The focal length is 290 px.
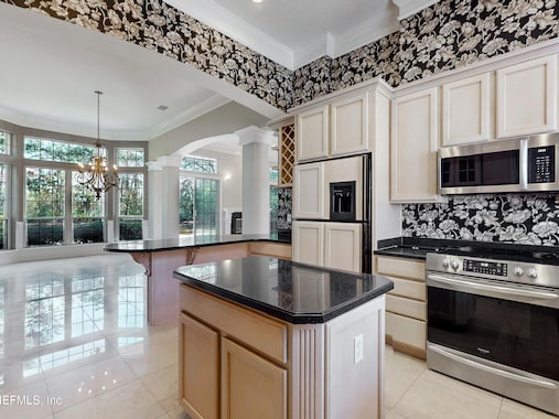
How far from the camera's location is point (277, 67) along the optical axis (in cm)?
390

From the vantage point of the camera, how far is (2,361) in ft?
8.97

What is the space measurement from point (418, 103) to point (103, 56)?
13.7 feet

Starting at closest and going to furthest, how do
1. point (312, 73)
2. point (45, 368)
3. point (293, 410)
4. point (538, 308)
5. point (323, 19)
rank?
point (293, 410) < point (538, 308) < point (45, 368) < point (323, 19) < point (312, 73)

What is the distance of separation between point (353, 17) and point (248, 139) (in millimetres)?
2400

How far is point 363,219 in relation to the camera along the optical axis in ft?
9.06

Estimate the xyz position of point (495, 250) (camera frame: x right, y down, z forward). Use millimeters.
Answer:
(1885, 358, 2333)

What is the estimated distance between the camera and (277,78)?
390 centimetres

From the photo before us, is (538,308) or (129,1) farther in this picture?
(129,1)

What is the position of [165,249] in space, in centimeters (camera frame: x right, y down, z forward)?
(-122, 44, 333)

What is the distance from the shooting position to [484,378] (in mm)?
1951

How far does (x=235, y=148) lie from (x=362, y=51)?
6022 mm

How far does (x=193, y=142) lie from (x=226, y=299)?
5.60m

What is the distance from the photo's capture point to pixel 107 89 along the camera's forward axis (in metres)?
5.44

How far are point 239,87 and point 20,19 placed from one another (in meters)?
1.83

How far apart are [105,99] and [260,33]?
12.9 ft

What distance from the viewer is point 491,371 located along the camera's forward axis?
6.31ft

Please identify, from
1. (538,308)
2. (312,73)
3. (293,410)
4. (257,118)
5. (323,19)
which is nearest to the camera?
(293,410)

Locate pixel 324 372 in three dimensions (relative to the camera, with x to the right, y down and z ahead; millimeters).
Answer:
(184, 637, 1123)

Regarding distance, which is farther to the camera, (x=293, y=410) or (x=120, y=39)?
(x=120, y=39)

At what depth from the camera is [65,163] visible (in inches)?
324

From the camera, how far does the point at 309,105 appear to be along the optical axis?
327 centimetres

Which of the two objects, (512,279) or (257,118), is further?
(257,118)
